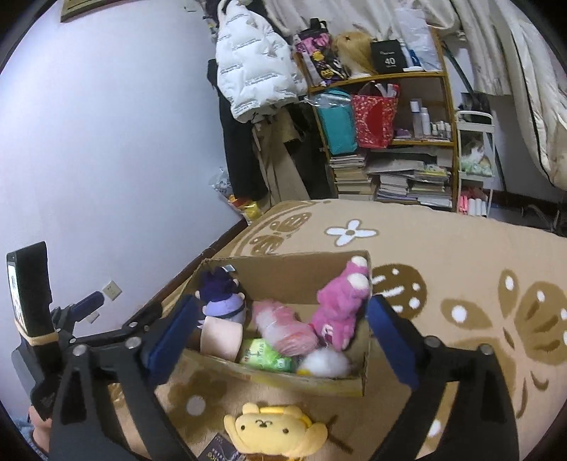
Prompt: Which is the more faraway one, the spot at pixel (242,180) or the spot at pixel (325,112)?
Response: the spot at pixel (242,180)

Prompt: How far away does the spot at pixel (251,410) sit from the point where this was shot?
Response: 7.7 in

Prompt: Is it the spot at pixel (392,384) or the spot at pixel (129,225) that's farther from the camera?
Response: the spot at pixel (129,225)

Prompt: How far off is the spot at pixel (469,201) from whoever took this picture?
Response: 31.7 in

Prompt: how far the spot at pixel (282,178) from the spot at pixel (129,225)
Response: 34.8 in

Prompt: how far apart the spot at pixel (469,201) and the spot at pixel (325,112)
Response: 33.6 in

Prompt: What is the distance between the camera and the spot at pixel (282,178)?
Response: 47.6 in

